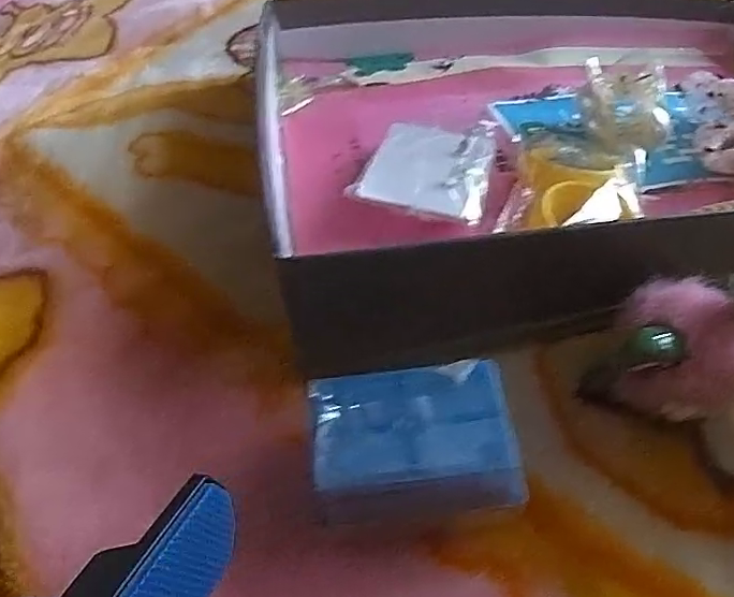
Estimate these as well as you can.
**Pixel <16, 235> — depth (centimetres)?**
approximately 23.1 centimetres

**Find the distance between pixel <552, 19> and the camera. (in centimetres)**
approximately 34.0 centimetres

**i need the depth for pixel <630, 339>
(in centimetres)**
approximately 14.2 centimetres

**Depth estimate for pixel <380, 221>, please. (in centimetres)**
approximately 22.4 centimetres

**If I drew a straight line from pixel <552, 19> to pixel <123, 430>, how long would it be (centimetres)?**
approximately 30.9 centimetres

